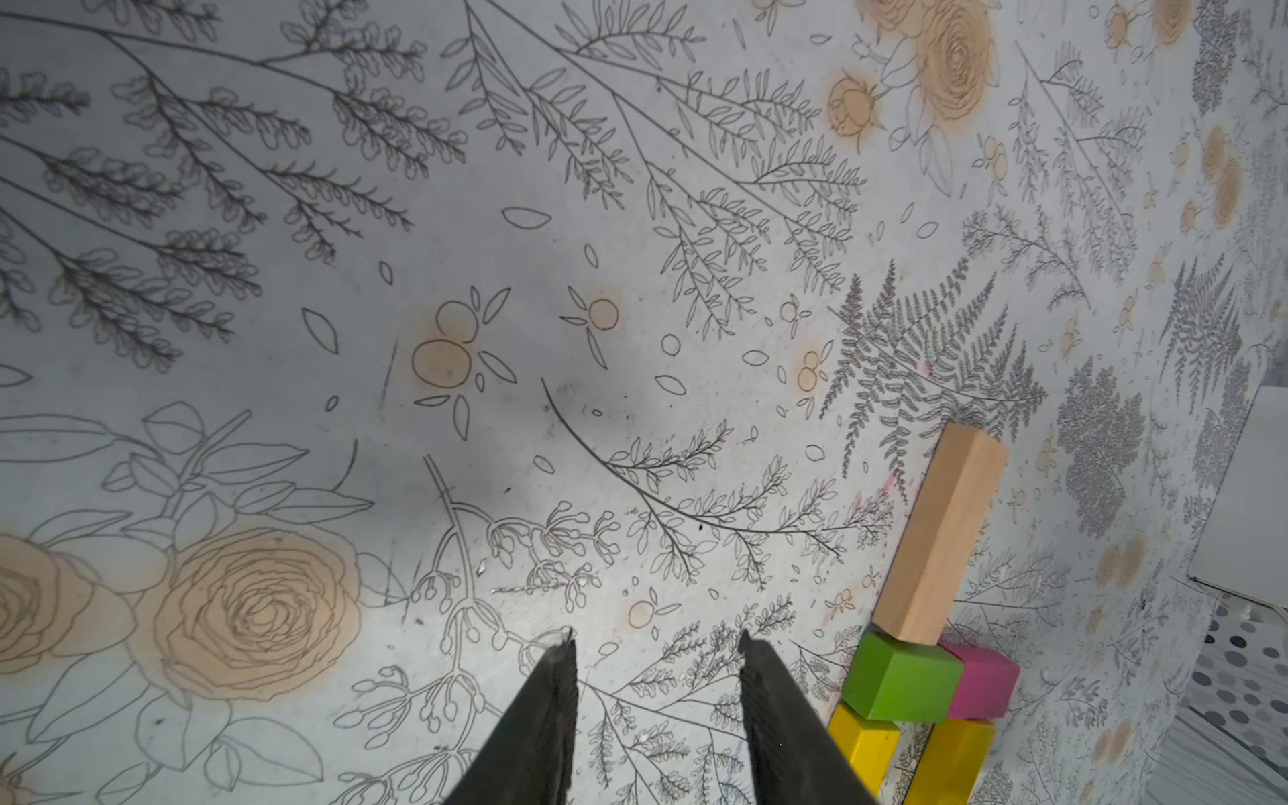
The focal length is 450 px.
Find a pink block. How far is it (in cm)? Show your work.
Position in the image: (990, 675)
Opposite edges: (980, 648), (980, 718)
Apparent span = 718 - 648 = 70 px
Real span ≈ 3.5 cm
Depth = focal length * real span / apparent span = 450 * 3.5 / 70 = 22.5 cm
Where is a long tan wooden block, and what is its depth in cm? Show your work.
Position in the image: (963, 476)
Opposite edges: (901, 639), (981, 430)
Apparent span = sqrt((981 - 901)^2 + (639 - 430)^2) = 224 px
Real span ≈ 8.8 cm
Depth = focal length * real span / apparent span = 450 * 8.8 / 224 = 17.7 cm
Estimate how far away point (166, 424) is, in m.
0.088
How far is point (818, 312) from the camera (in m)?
0.155
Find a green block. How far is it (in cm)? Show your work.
Position in the image: (901, 680)
Opposite edges: (892, 720), (911, 643)
Apparent span = sqrt((911 - 892)^2 + (720 - 643)^2) = 79 px
Real span ≈ 3.2 cm
Depth = focal length * real span / apparent span = 450 * 3.2 / 79 = 18.2 cm
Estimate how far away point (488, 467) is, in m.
0.115
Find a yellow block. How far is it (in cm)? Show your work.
Position in the image: (959, 744)
Opposite edges: (924, 753), (977, 776)
Apparent span = sqrt((977 - 924)^2 + (776 - 753)^2) = 58 px
Real span ≈ 3.1 cm
Depth = focal length * real span / apparent span = 450 * 3.1 / 58 = 24.1 cm
